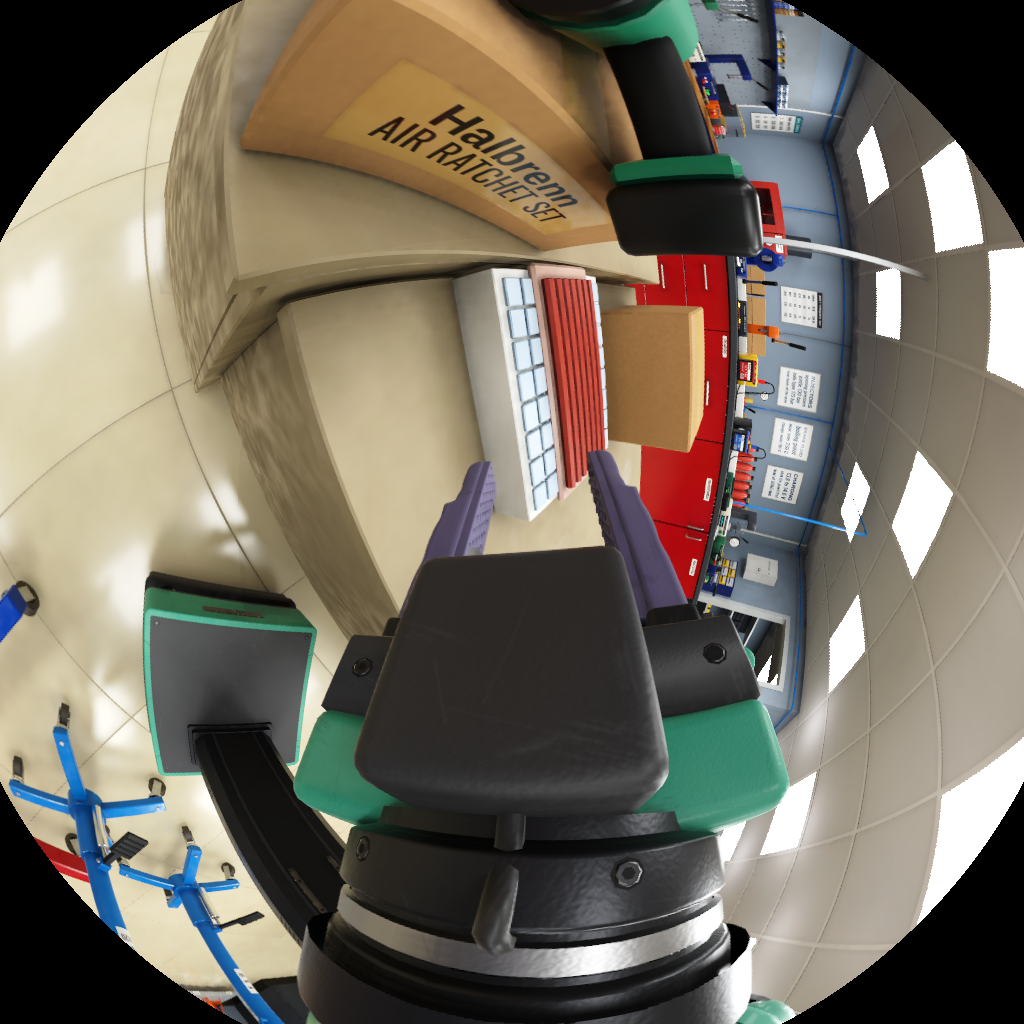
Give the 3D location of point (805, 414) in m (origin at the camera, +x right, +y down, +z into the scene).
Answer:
(3.547, -1.178, 3.051)

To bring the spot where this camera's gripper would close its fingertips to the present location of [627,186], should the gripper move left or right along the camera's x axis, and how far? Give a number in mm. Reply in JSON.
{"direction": "right", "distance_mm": 34}

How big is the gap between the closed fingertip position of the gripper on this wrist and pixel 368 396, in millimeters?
127

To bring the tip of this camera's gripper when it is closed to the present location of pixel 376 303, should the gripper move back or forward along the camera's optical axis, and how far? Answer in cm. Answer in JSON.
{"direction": "forward", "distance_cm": 2.2}

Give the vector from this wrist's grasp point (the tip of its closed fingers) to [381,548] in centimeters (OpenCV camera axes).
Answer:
(-10.9, 4.6, 7.5)

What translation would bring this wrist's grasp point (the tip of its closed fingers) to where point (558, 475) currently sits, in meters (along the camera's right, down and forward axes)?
(0.031, -0.016, 0.169)

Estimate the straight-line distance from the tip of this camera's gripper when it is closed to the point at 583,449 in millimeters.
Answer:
193

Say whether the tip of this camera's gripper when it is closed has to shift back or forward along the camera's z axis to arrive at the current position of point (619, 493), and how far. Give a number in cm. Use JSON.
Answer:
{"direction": "back", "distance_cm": 4.5}

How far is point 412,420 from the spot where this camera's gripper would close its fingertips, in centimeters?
12.3

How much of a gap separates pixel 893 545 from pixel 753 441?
102.13 inches

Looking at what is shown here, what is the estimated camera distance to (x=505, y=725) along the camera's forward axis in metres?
0.03

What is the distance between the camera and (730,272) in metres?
1.24

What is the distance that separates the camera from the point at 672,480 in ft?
6.96

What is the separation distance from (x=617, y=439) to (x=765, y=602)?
13.942 feet

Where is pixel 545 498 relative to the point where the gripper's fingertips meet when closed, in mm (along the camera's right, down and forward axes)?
(18, 7, 161)

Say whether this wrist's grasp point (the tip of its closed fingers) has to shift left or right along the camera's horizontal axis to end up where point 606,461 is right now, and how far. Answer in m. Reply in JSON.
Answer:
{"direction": "right", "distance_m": 0.027}

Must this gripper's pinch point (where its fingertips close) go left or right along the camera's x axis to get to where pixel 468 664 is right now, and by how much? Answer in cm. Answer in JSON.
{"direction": "left", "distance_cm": 1.9}

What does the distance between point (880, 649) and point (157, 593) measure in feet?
10.68

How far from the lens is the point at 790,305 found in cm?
253.2

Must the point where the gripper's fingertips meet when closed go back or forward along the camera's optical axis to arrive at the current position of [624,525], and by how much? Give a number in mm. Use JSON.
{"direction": "back", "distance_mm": 62}
